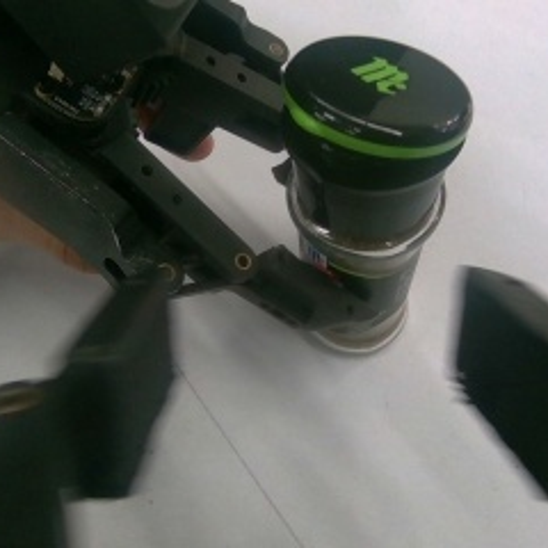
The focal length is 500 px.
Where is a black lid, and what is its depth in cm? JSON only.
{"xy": [377, 99], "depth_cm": 10.0}
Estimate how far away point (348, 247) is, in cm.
12.6
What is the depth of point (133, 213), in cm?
11.7
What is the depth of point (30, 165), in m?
0.106
